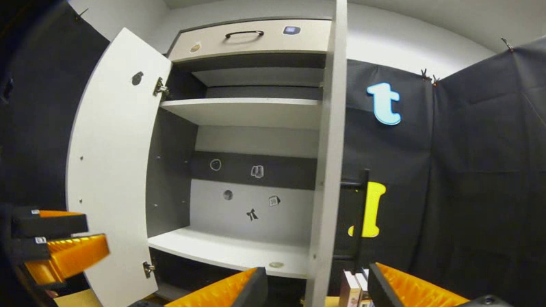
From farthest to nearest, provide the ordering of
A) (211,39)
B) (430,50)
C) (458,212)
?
(430,50) > (458,212) > (211,39)

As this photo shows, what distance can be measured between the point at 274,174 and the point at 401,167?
667mm

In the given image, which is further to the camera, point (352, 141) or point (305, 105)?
point (352, 141)

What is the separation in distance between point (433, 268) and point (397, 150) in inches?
28.44

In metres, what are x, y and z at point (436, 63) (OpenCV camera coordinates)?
(1.198, -0.843, 1.200)

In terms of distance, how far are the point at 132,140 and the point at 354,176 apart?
0.910 metres

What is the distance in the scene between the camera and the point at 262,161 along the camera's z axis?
2.395 ft

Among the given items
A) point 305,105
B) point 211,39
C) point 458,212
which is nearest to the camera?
point 305,105

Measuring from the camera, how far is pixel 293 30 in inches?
20.47

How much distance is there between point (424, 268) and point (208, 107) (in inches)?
49.22

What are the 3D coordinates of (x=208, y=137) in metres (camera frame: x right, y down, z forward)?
(-0.242, -0.068, 0.789)

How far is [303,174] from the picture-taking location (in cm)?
69.4

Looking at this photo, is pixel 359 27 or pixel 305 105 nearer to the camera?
pixel 305 105

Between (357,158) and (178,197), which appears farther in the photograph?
(357,158)

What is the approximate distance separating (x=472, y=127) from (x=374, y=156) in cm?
51.7

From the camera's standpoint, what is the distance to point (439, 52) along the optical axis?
3.944 feet

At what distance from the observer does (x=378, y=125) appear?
99.3cm

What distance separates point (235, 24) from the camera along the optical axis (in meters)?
0.571

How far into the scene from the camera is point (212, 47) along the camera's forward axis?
22.19 inches

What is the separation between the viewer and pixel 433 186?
876 millimetres

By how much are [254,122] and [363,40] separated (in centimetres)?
122.5

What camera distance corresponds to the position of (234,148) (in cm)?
76.1

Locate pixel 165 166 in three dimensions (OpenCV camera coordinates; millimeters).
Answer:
(-349, 40, 641)
